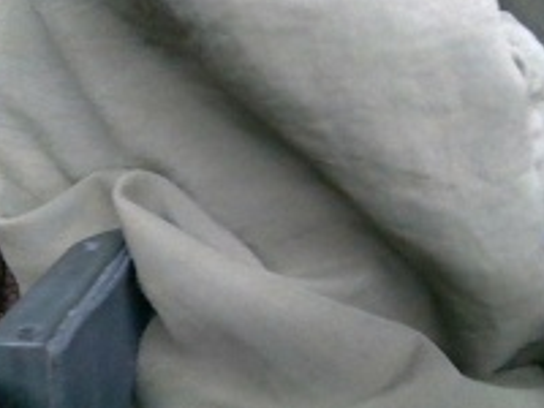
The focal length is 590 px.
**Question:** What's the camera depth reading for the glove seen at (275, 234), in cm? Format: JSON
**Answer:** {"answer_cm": null}

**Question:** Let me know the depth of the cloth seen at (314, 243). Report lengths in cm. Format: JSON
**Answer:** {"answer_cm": 8.4}

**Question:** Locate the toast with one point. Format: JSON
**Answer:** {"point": null}

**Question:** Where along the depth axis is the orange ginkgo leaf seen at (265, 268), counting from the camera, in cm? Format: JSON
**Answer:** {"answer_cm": null}

